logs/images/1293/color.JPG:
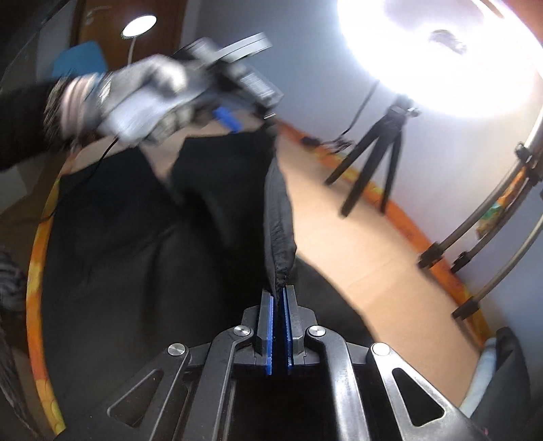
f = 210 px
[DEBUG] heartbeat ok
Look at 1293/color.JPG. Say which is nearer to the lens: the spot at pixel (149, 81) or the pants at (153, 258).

The spot at pixel (149, 81).

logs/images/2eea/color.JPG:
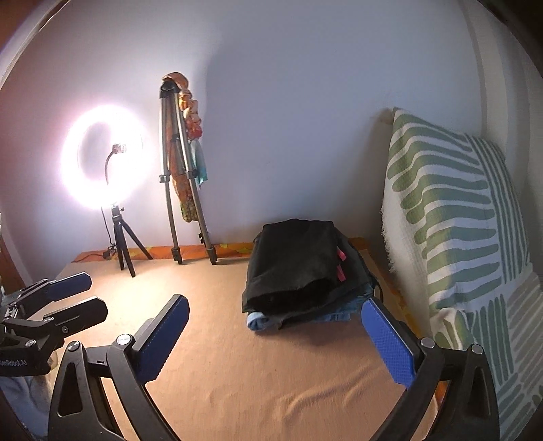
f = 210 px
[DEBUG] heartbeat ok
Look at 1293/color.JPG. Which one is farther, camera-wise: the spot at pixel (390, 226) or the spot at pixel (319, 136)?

The spot at pixel (319, 136).

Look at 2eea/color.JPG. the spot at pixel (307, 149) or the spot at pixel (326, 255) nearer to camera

The spot at pixel (326, 255).

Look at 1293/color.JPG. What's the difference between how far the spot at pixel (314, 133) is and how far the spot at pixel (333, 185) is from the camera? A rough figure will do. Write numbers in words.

One hundred fourteen millimetres.

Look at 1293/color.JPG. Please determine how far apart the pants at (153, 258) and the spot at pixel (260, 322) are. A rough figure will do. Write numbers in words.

One hundred forty-eight millimetres.

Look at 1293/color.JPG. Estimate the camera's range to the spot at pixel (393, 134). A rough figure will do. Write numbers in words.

Two hundred eighteen millimetres.

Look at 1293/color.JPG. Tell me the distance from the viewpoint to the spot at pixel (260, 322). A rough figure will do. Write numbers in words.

Eighty-seven millimetres.

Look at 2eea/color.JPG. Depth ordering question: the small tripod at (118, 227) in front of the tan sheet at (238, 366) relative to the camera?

No.

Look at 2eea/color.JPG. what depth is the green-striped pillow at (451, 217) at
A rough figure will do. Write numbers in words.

Three hundred sixteen millimetres.

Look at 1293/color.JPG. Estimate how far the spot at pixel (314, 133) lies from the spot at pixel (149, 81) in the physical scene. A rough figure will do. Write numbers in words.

Four hundred four millimetres.

